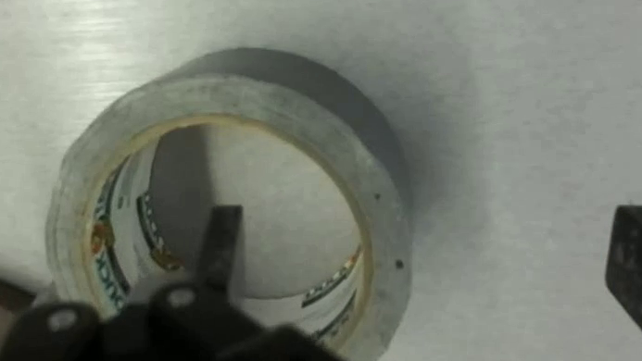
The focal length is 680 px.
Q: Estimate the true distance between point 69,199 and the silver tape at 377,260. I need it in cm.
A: about 8.2 cm
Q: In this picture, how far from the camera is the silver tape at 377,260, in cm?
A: about 16.6 cm
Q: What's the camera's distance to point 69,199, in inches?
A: about 7.0 in
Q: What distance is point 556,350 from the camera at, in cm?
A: about 23.1 cm
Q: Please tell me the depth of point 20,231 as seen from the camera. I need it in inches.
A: about 9.4 in
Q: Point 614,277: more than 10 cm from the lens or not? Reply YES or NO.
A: YES
